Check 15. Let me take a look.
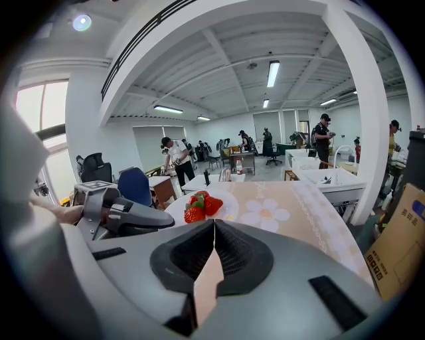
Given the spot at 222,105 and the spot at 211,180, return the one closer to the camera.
The spot at 211,180
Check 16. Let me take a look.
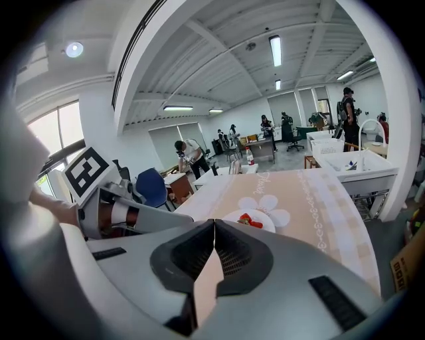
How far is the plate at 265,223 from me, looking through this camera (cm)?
Approximately 23 cm
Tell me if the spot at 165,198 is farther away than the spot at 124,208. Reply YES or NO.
YES
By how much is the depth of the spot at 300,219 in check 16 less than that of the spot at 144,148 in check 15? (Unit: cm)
329 cm
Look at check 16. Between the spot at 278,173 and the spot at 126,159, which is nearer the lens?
The spot at 278,173
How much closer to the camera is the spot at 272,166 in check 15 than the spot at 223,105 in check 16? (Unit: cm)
87 cm
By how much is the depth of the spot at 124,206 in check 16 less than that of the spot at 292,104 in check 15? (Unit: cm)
353 cm
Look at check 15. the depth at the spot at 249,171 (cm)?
Approximately 344 cm
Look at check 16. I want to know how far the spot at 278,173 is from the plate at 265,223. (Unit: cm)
Approximately 28 cm
